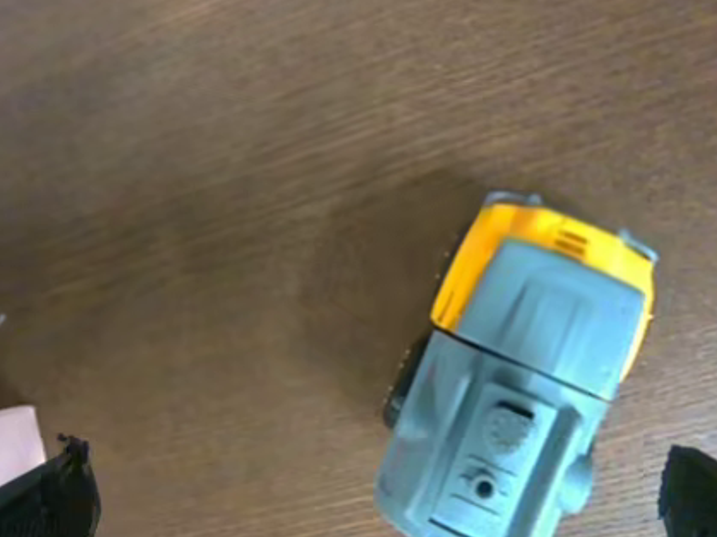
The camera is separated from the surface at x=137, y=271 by 22.8 cm.
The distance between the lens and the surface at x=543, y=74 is 20.5 cm.
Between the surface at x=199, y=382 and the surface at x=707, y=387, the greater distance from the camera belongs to the surface at x=199, y=382.
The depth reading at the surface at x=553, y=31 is 20.6 cm.
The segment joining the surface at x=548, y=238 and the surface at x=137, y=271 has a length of 16.1 cm.
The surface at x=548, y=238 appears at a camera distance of 15.4 cm.
